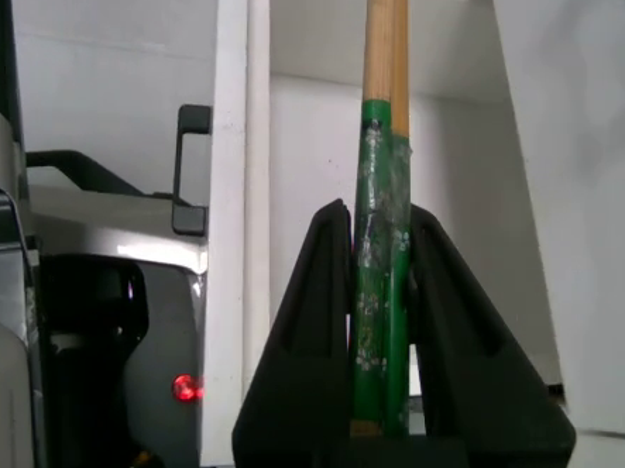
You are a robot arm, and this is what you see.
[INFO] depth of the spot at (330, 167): 44.8 cm
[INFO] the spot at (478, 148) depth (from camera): 48.8 cm
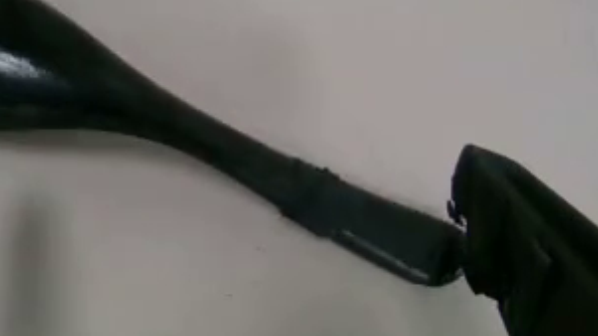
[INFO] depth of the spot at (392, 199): 19.4 cm
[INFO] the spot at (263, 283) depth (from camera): 17.6 cm
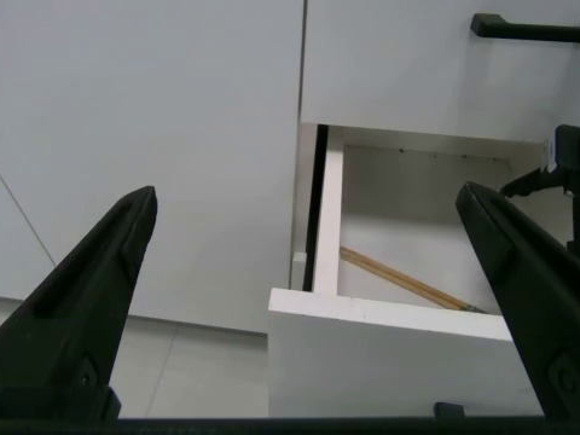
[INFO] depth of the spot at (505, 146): 66.7 cm
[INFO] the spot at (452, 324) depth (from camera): 25.7 cm
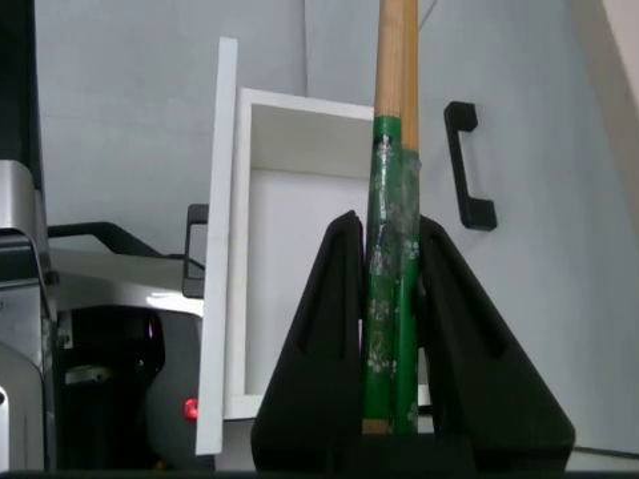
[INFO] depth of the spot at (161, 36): 109.5 cm
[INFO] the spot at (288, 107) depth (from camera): 48.1 cm
